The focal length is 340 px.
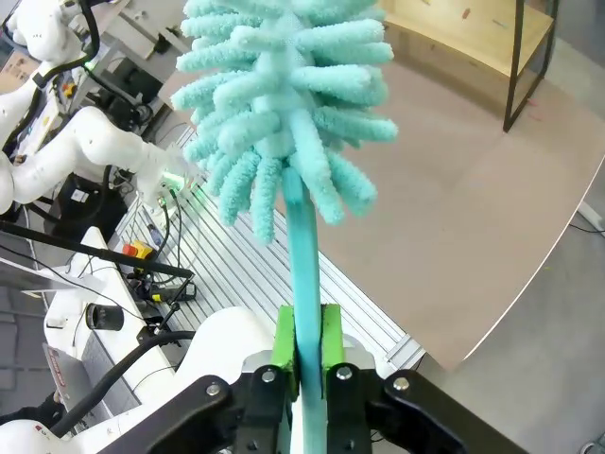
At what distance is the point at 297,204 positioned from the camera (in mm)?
107

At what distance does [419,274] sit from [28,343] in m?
3.104

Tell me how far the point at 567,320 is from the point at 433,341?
3.207 ft

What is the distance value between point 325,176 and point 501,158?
60.4cm

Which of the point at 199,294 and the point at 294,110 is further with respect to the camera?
the point at 199,294

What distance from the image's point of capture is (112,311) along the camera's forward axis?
0.912 metres

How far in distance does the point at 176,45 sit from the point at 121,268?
189.1cm

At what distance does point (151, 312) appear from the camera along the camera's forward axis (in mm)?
955

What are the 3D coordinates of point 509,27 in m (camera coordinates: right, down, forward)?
(0.355, -0.354, 0.438)

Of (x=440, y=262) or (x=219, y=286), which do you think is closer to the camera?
(x=440, y=262)

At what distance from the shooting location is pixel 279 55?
0.297 feet

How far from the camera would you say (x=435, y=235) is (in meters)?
0.585

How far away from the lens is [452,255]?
0.564m

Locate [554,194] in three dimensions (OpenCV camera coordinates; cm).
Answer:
(45.5, -7.0, 50.0)

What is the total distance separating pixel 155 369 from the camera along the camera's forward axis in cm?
83.5

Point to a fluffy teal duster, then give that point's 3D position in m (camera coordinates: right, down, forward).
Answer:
(285, 105), at (-0.005, -0.037, 0.093)

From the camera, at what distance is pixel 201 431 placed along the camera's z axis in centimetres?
8.8

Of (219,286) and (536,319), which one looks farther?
(536,319)
